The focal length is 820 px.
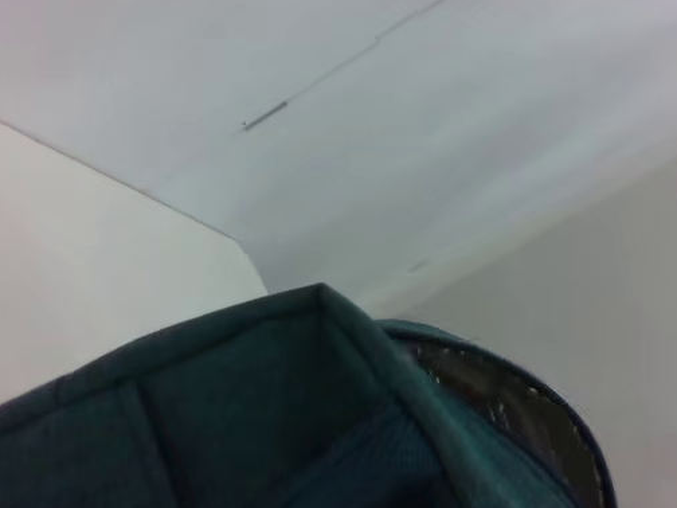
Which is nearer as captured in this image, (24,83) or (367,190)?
(24,83)

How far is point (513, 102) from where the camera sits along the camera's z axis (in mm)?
911

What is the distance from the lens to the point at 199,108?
60.8cm

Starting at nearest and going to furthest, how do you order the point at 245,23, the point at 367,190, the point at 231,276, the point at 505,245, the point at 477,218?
the point at 245,23
the point at 231,276
the point at 367,190
the point at 477,218
the point at 505,245

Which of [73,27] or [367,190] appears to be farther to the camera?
[367,190]

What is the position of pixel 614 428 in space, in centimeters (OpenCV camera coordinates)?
(55.9, 35.4, 167.2)

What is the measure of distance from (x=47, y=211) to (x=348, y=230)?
0.564 m

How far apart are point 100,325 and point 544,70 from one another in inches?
22.24

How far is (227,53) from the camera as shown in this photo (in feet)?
1.848

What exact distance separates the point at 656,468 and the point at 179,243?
1299mm

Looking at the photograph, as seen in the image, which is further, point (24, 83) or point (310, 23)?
point (310, 23)

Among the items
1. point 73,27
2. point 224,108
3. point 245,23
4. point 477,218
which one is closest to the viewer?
point 73,27

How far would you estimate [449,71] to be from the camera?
29.87 inches

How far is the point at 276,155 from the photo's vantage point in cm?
74.2

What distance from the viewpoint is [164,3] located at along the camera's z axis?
486 millimetres

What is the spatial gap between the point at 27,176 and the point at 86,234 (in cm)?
5.6

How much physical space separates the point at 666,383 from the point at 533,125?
872 mm

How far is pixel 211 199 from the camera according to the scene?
76.2 centimetres

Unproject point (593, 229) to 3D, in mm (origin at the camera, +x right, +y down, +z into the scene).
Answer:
(524, -51, 1705)

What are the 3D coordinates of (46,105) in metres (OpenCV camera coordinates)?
(-0.184, -0.094, 0.520)

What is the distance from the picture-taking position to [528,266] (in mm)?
1729

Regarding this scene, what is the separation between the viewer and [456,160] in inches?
39.19

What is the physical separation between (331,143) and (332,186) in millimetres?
107
